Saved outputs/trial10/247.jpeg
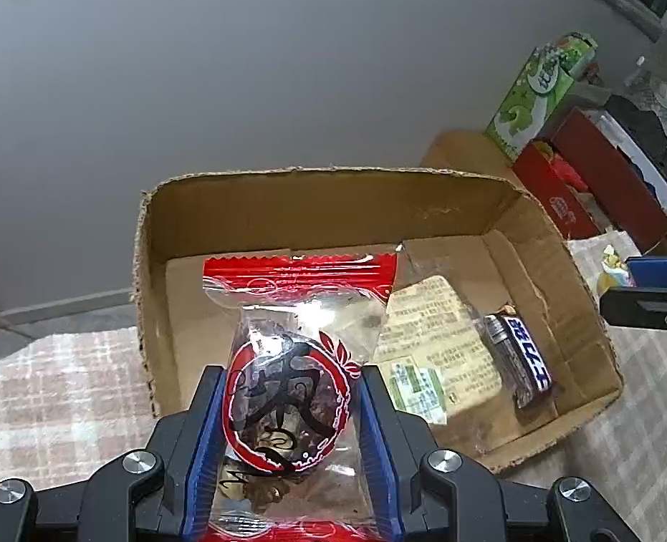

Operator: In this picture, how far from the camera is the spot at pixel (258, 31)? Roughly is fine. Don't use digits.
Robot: Fifty-two centimetres
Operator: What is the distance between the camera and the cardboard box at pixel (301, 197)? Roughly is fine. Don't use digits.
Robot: Twenty-five centimetres
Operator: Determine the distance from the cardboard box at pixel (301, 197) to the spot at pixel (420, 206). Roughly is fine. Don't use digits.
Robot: Nine centimetres
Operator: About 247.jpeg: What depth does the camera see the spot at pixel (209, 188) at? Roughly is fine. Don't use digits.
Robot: Twenty-two centimetres
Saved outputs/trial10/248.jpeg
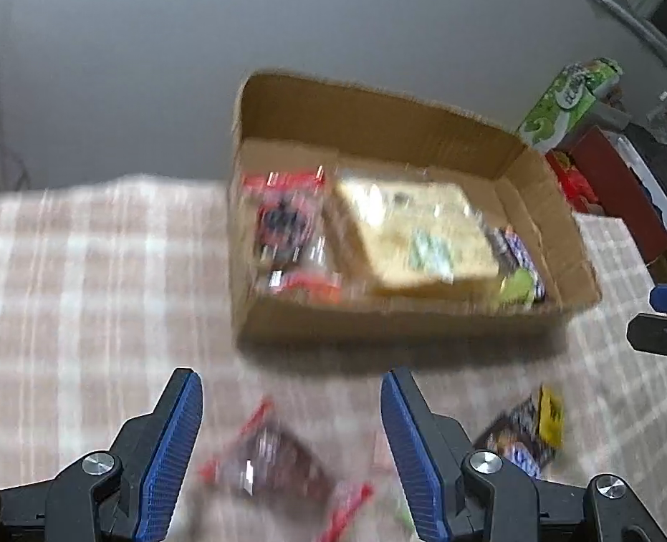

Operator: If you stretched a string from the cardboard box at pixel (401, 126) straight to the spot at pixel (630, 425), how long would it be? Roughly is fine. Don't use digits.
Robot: Thirty-three centimetres
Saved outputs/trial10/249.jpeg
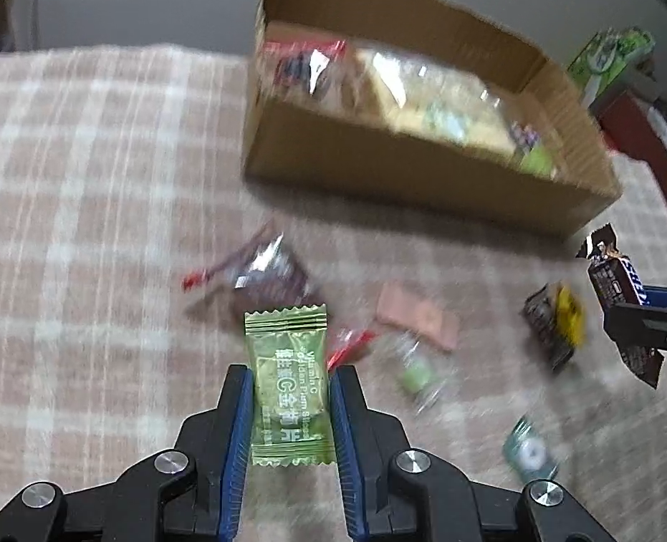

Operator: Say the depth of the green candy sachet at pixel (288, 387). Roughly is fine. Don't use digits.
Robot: Twelve centimetres
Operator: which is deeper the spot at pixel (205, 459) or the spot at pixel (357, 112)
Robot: The spot at pixel (357, 112)
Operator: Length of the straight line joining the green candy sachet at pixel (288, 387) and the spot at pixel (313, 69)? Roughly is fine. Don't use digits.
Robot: Nineteen centimetres
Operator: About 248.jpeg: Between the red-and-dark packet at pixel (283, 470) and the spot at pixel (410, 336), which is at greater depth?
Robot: The spot at pixel (410, 336)
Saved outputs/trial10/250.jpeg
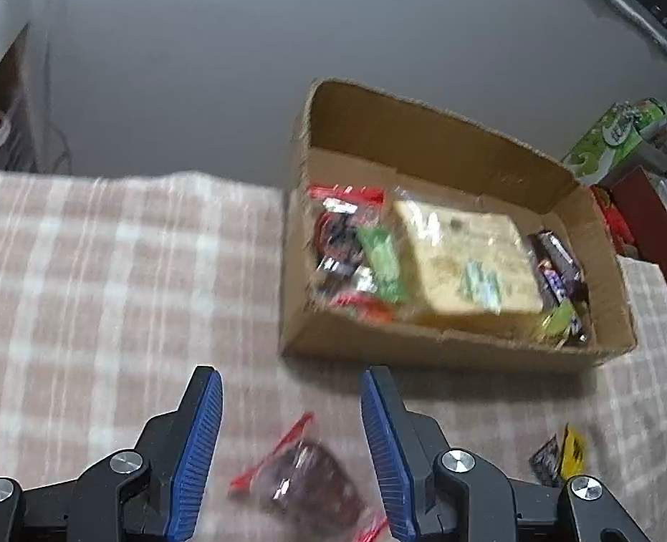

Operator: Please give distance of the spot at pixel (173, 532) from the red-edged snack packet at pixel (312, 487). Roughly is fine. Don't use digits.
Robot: Fourteen centimetres
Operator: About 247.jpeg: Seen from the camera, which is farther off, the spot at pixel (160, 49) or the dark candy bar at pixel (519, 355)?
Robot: The spot at pixel (160, 49)
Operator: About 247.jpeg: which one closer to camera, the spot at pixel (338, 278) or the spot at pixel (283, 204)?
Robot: The spot at pixel (338, 278)
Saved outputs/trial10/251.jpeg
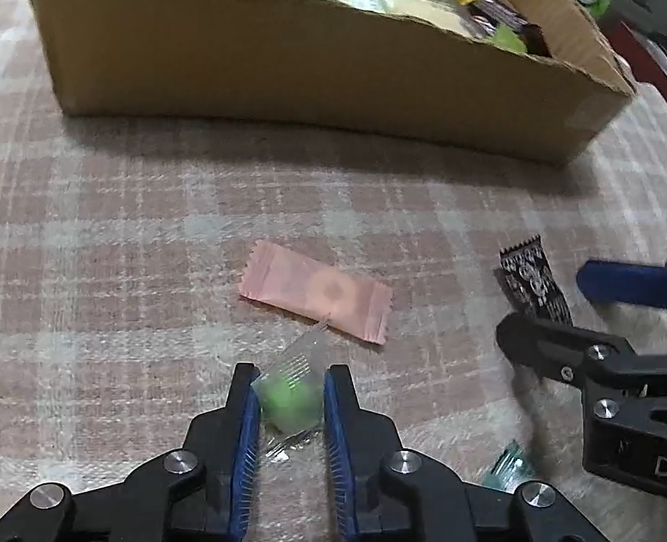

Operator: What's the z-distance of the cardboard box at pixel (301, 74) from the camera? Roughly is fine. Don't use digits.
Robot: Fourteen centimetres
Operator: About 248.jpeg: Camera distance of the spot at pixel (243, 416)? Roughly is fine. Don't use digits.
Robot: Twenty-two centimetres
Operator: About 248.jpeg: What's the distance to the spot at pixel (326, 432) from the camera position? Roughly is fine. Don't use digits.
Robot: Twenty-three centimetres
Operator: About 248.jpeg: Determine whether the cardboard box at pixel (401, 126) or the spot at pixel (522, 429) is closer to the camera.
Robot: The spot at pixel (522, 429)
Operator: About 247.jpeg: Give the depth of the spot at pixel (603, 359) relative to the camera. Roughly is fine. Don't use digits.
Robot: Twenty-four centimetres
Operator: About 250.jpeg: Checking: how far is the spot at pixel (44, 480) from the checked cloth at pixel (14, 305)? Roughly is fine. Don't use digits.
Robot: Nine centimetres
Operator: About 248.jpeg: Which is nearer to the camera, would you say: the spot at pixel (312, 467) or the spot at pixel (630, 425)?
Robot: The spot at pixel (312, 467)
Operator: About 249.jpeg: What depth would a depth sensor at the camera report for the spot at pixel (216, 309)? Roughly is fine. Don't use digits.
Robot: Twenty centimetres
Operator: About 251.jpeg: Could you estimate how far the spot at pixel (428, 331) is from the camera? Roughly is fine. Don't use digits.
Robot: Fifteen centimetres
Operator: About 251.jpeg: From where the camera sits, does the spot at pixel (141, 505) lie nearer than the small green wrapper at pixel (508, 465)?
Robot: Yes
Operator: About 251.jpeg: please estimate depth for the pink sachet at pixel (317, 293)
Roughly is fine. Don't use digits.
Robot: Fourteen centimetres
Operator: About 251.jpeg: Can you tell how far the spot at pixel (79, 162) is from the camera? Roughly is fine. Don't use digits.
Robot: Fourteen centimetres
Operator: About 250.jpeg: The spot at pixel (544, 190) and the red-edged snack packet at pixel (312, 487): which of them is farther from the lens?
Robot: The spot at pixel (544, 190)
